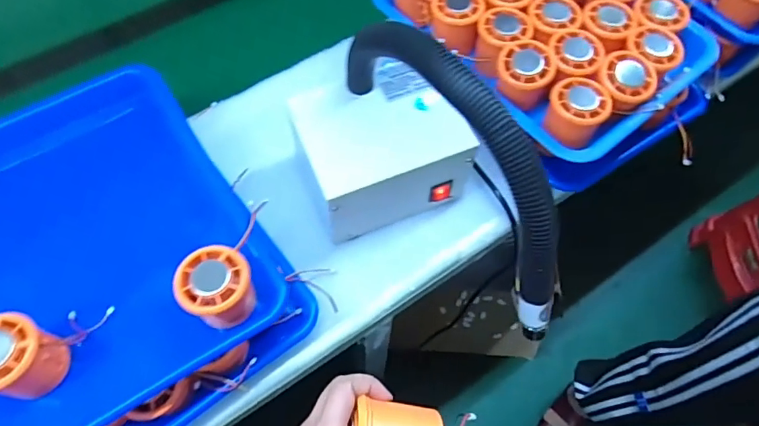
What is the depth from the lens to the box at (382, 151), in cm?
53.9
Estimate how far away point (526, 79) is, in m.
0.503
